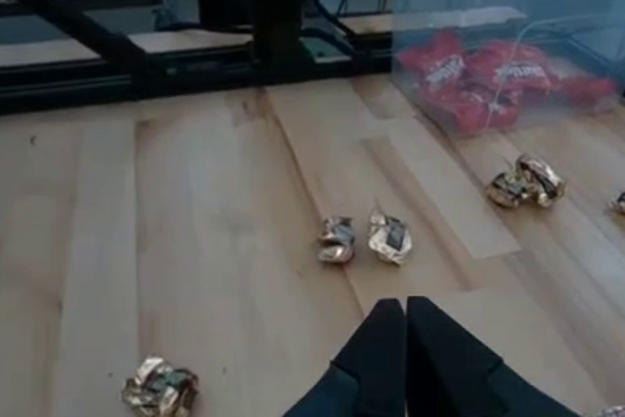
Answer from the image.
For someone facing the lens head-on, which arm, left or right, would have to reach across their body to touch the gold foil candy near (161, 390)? Left.
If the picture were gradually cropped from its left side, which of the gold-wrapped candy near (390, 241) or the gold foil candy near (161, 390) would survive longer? The gold-wrapped candy.
